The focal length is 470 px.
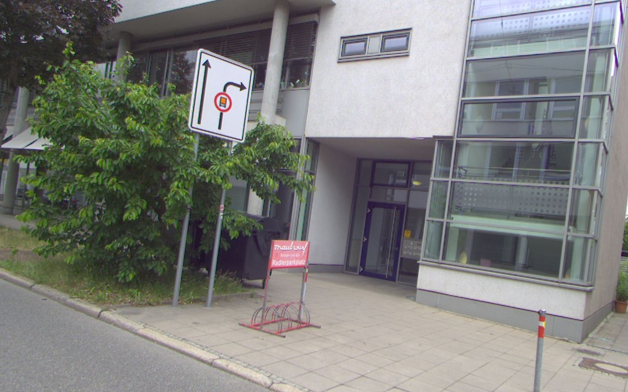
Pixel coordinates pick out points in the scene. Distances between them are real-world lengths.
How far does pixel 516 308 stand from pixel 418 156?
530cm

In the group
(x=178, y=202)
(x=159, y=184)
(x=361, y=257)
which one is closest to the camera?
(x=178, y=202)

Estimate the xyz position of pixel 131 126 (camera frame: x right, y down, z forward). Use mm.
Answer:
(-2293, -837, 6246)

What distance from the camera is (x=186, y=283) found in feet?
28.0

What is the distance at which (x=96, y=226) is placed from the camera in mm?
7843

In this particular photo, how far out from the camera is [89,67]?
25.8 ft

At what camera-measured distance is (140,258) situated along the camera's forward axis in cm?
734

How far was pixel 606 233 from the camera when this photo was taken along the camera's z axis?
10.1m

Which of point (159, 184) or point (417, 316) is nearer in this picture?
point (159, 184)

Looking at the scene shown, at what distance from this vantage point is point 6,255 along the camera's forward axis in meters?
9.98

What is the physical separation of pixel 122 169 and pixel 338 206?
26.5ft

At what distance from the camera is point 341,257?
1453 centimetres

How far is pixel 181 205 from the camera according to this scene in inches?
267

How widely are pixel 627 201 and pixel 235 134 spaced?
45.4ft

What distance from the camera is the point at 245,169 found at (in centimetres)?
790

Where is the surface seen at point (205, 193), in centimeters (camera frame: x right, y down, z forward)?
(-183, -3, 825)

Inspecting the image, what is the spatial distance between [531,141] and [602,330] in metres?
4.57

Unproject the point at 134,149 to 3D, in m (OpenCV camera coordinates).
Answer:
(-2.42, -0.60, 6.67)

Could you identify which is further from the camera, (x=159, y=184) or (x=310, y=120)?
(x=310, y=120)

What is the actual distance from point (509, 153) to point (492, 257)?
3120mm

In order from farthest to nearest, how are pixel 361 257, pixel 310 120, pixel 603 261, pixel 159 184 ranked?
pixel 361 257
pixel 310 120
pixel 603 261
pixel 159 184

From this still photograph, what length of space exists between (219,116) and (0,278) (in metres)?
4.56

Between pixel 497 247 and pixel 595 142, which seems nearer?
pixel 595 142
